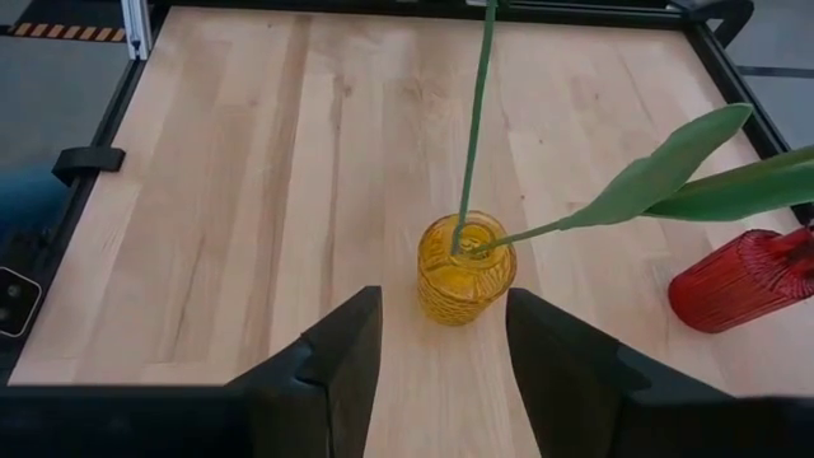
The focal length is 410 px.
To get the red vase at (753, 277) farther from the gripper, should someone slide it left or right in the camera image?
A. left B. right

B

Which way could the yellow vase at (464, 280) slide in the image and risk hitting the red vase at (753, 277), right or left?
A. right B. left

A

